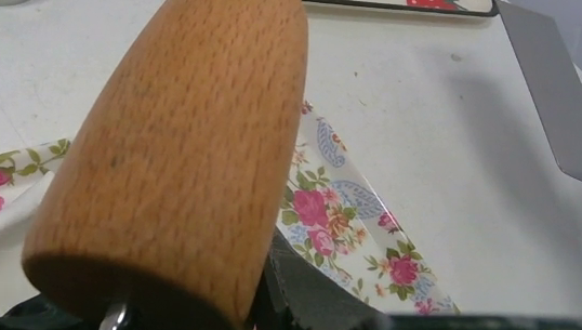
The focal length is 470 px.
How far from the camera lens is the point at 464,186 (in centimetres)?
35.7

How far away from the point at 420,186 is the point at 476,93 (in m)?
0.147

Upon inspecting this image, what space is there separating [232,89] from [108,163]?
0.025 meters

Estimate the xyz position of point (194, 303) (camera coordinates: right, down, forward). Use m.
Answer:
(-0.015, 0.021, 0.071)

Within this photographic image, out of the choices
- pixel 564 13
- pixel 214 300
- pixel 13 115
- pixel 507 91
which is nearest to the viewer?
pixel 214 300

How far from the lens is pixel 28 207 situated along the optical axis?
0.202m

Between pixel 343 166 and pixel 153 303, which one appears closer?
pixel 153 303

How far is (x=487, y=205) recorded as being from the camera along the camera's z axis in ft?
1.173

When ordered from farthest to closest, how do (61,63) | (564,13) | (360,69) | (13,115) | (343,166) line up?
1. (564,13)
2. (360,69)
3. (343,166)
4. (61,63)
5. (13,115)

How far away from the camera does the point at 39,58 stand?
0.831 ft

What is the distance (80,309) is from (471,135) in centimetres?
37.2

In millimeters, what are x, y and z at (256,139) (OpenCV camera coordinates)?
(-6, -4, 81)

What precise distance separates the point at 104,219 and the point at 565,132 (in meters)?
0.339

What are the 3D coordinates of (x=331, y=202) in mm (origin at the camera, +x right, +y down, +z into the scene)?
(24, 23, 291)

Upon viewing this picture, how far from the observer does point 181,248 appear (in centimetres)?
6.8

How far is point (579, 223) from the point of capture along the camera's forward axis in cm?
39.4

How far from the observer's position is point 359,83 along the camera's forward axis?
1.215ft

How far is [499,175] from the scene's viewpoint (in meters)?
0.383

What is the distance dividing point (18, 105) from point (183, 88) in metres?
0.200

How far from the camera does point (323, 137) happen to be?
0.305m

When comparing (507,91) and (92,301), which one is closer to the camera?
(92,301)

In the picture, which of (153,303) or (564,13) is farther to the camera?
(564,13)

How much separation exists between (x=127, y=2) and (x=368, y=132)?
0.191 m
